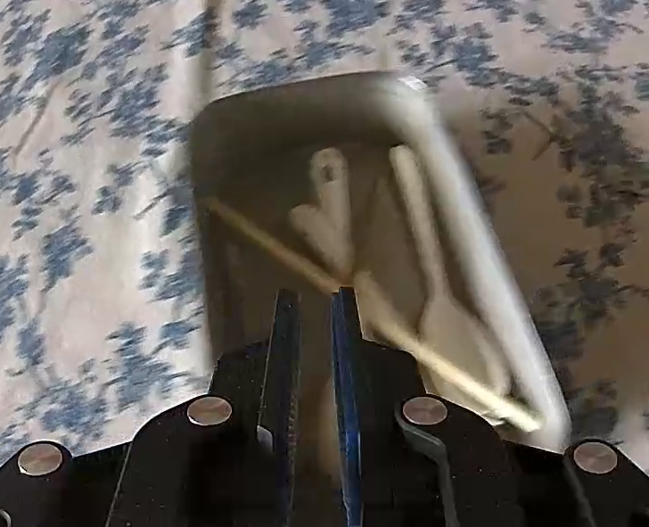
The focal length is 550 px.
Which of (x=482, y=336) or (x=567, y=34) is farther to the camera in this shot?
(x=567, y=34)

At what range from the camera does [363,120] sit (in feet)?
0.926

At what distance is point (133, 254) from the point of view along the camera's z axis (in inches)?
11.04

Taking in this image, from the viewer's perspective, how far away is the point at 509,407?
0.682ft

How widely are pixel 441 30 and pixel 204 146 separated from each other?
20.4 centimetres

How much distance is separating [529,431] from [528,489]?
0.472 ft

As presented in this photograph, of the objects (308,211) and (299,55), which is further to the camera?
(299,55)

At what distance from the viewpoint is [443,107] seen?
32.3 centimetres

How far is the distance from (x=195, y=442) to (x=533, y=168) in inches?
10.85

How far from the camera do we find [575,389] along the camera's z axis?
0.790 feet

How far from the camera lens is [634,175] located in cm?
29.4

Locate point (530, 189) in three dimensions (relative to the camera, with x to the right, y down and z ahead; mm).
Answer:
(117, -39, 293)

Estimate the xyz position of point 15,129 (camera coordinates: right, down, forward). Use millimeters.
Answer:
(-212, -84, 325)

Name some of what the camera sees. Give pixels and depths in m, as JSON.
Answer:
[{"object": "grey tray", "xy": [227, 132], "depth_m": 0.268}, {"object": "pale chopstick", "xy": [281, 248], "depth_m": 0.273}]

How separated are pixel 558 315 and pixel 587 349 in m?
0.024

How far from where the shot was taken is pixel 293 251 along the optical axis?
27.4 centimetres

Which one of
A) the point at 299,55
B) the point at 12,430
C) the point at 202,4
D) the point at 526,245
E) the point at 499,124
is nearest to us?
the point at 12,430

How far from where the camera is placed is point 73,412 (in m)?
0.241
